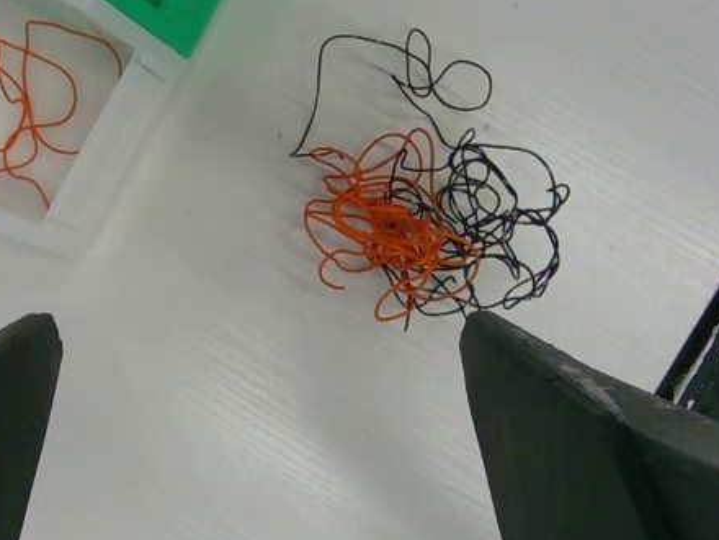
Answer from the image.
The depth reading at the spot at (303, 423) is 0.39 metres.
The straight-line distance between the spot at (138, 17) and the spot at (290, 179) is 0.12 metres.
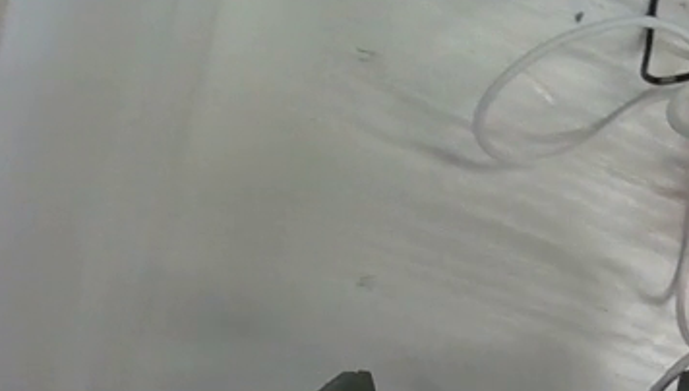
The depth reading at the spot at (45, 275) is 0.14 metres.
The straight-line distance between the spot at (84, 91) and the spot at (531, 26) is 0.08 metres.
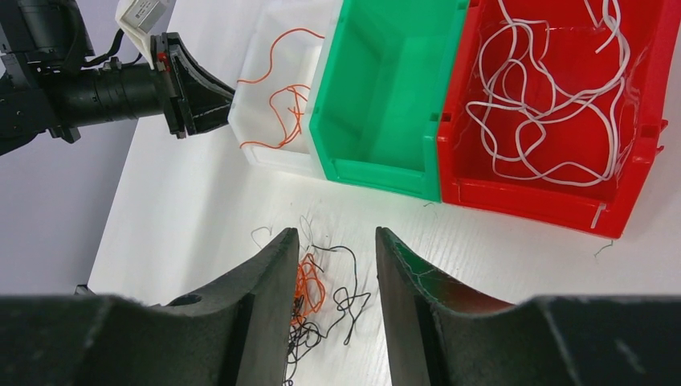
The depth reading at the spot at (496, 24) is 0.27 metres.
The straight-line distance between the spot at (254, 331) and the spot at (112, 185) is 0.77 metres.
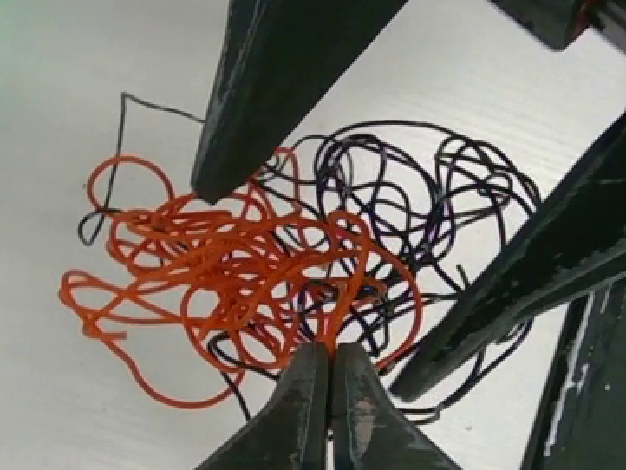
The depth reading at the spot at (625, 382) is 0.39 metres.
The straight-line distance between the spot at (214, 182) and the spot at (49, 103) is 0.21 metres.
